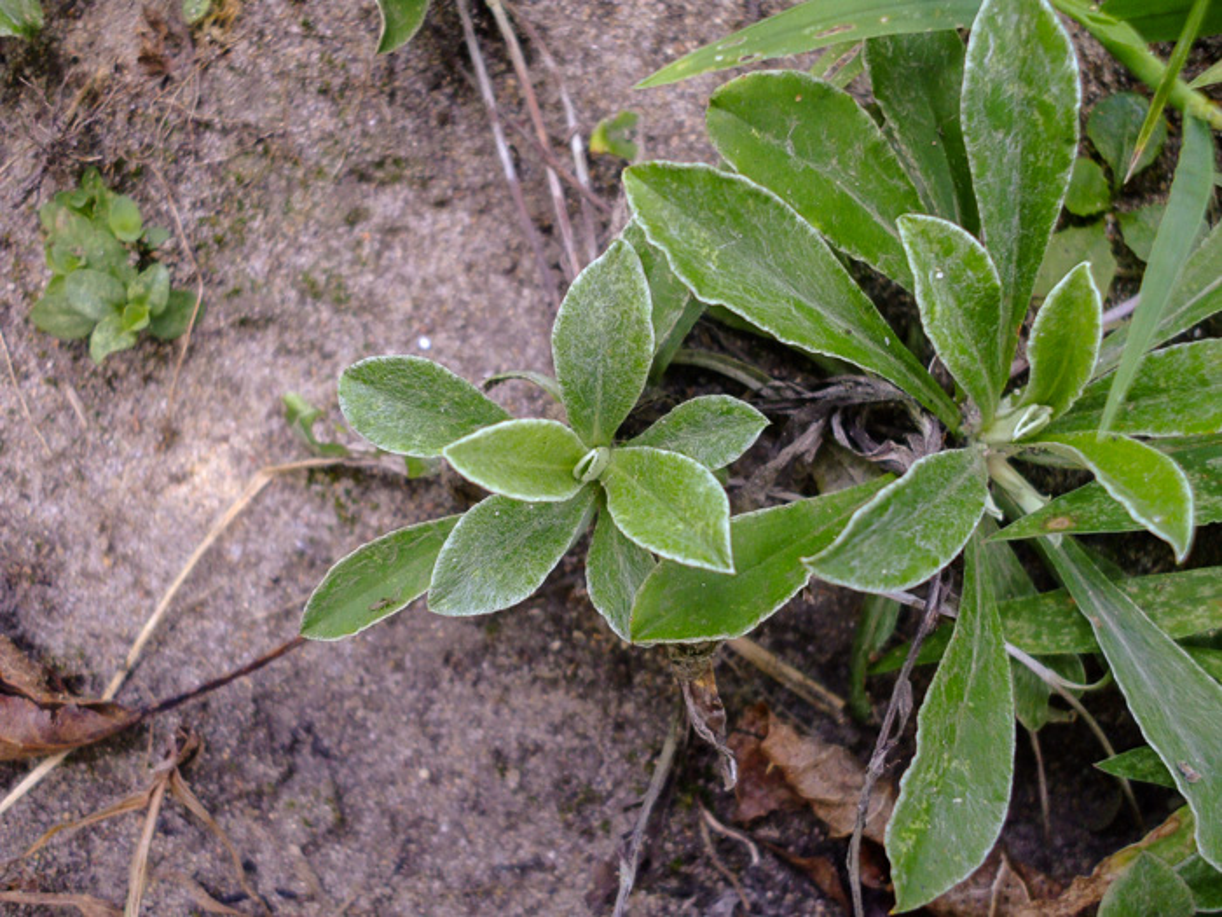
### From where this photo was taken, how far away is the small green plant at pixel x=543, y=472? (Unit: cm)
It's about 14.1 centimeters away.

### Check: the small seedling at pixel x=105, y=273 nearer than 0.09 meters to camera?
No

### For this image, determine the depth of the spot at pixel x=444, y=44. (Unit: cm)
18.5 centimeters.

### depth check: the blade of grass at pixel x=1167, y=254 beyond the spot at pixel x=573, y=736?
No

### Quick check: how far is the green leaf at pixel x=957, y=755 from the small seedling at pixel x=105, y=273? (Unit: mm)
Roughly 142 millimeters.

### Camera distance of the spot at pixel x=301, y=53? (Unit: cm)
Depth: 18.5 centimeters.

